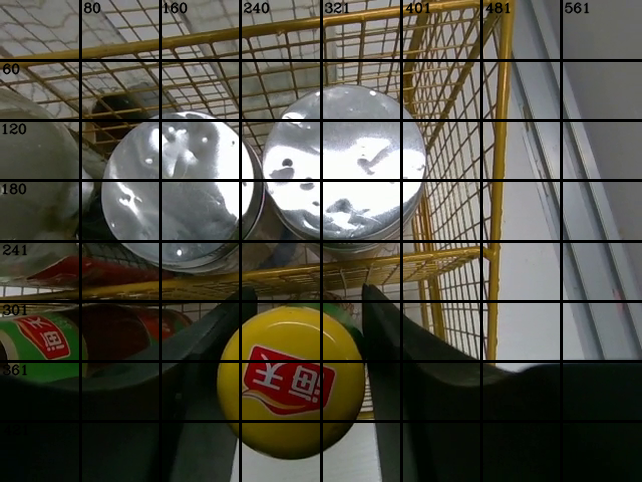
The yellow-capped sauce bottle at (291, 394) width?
3.4 centimetres

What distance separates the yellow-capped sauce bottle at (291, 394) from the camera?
8.8 centimetres

